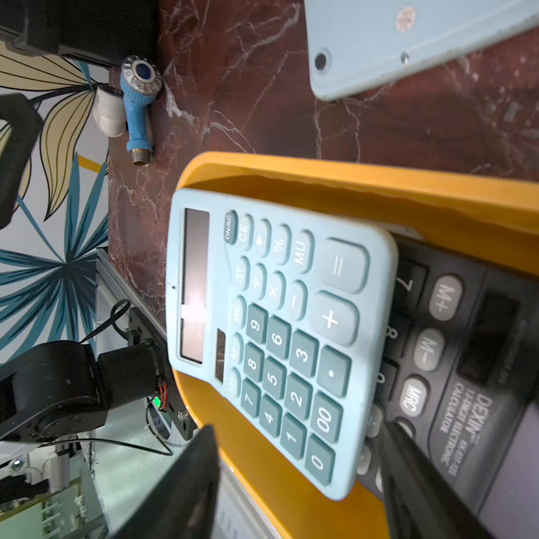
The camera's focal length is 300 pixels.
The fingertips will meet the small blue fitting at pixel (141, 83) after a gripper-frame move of 16.7 cm to the left, 10.5 cm up and 30.1 cm forward.
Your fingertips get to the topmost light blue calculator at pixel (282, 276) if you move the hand 0.8 cm to the left, 1.8 cm up and 6.6 cm forward.
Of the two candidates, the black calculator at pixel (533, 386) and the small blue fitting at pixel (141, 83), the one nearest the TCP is the black calculator.
